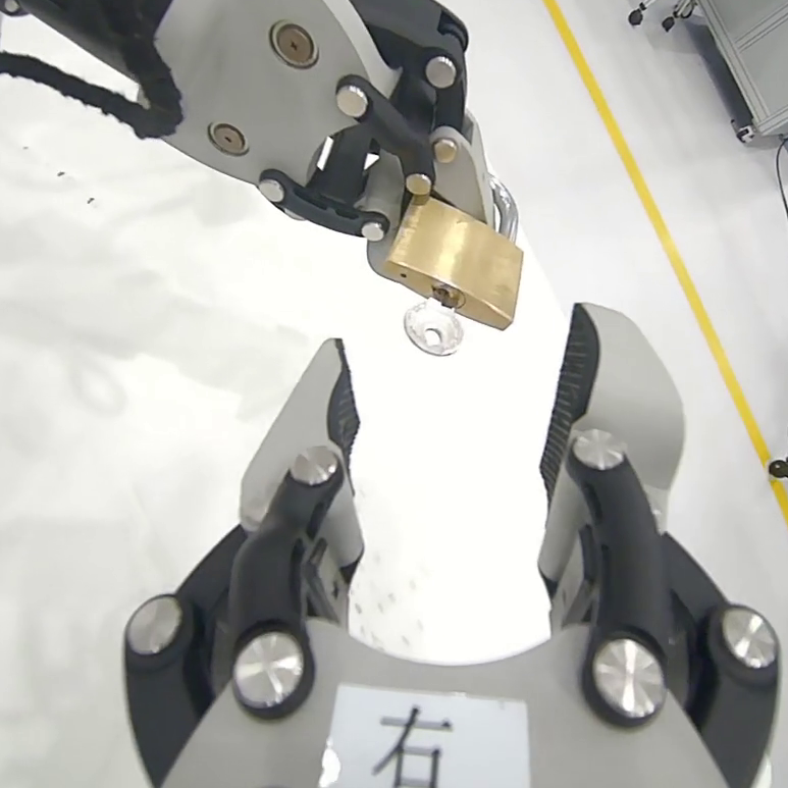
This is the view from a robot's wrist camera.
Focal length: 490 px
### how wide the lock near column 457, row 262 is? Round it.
3 centimetres.

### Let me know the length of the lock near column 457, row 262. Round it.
4 centimetres.

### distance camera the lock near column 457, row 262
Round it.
16 centimetres.

